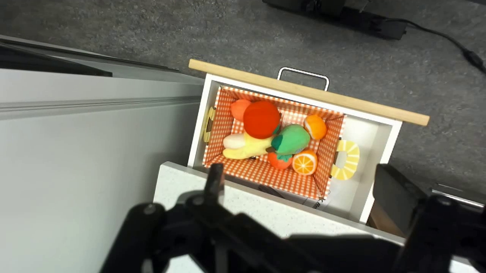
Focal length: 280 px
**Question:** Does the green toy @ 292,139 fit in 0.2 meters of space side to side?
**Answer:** yep

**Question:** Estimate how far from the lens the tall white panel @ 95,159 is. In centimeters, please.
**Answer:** roughly 48.5 centimeters

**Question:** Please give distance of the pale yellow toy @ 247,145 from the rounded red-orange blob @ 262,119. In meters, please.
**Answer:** roughly 0.085 meters

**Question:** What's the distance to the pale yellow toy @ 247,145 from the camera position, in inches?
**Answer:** roughly 24.7 inches

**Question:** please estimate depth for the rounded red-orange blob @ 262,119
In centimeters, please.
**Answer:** roughly 57.0 centimeters

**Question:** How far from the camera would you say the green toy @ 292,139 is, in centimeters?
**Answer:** roughly 58.8 centimeters

